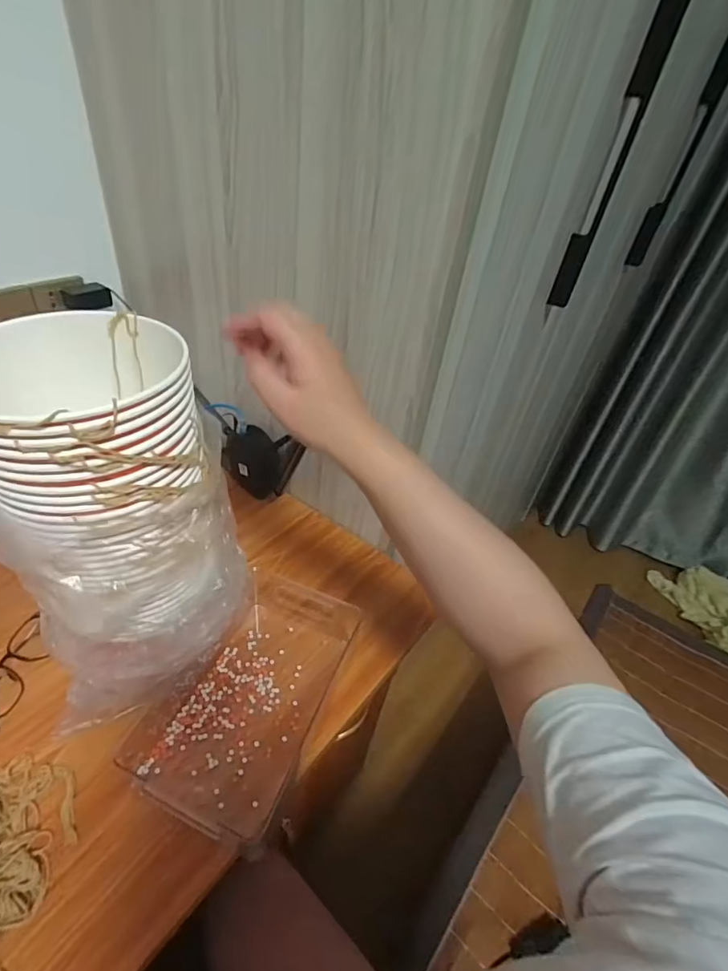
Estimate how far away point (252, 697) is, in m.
0.502
